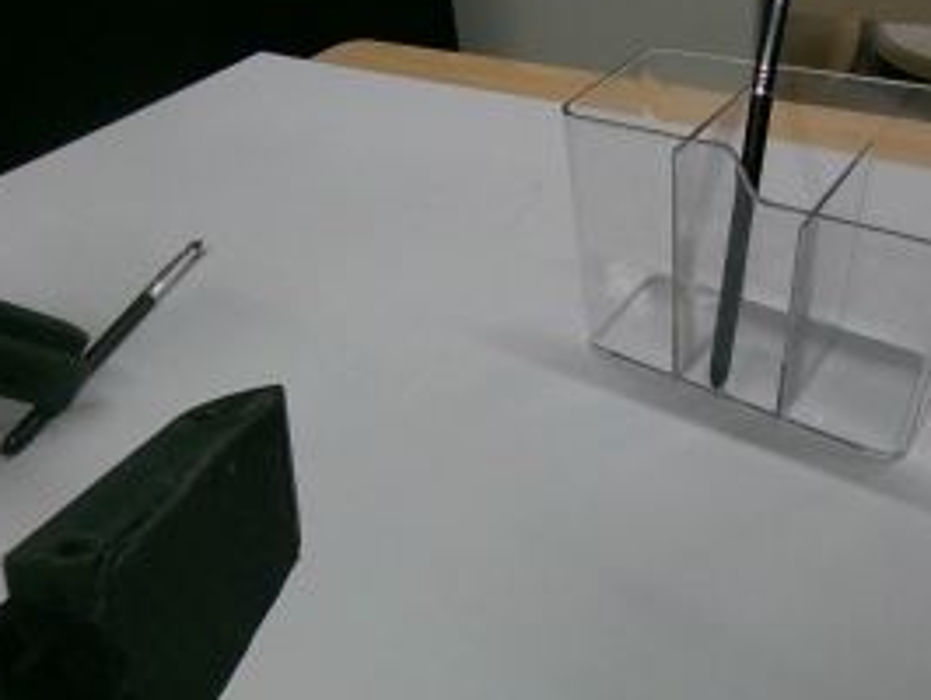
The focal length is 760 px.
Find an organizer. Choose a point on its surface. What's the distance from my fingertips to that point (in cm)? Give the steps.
Where the fingertips would meet: pixel (614, 415), depth ≈ 11.2 cm
Organizer: pixel (887, 159), depth ≈ 25.0 cm
Ahead = object depth - fingertip depth = 25.0 - 11.2 = 13.8 cm
Right of the fingertips ≈ 10.1 cm
Down from the fingertips ≈ -7.6 cm
Distance = √(ahead² + right² + down²) = √(13.8² + 10.1² + (-7.6)²) = 18.7 cm
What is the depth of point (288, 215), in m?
0.424
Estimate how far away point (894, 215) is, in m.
0.257
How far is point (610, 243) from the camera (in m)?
0.267
